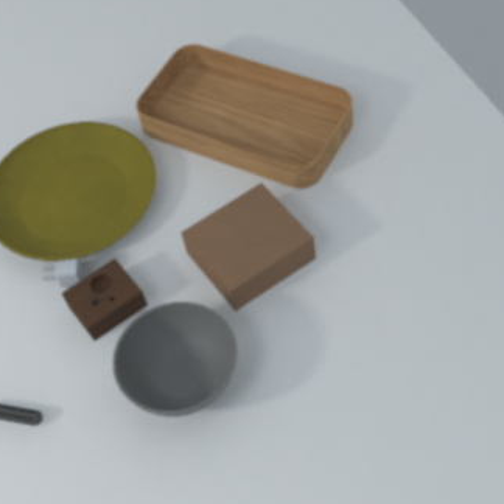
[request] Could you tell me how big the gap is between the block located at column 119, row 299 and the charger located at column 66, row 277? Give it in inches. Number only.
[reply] 0.4
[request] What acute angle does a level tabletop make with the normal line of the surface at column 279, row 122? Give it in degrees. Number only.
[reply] 90
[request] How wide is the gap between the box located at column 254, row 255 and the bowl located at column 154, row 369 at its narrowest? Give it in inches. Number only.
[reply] 1.2
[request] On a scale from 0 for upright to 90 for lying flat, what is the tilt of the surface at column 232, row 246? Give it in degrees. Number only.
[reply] 90
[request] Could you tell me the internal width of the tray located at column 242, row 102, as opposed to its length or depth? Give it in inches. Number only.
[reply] 5.3
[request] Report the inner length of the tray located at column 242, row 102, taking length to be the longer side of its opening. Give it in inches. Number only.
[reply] 9.9
